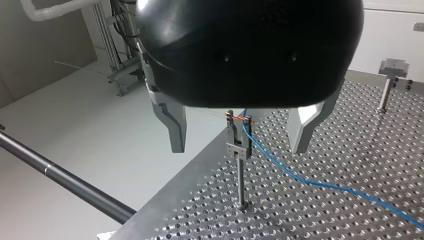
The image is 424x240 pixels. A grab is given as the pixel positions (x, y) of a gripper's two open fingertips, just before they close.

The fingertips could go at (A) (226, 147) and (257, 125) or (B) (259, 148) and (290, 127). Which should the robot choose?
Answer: A

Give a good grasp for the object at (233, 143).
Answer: [[216, 141], [264, 130]]

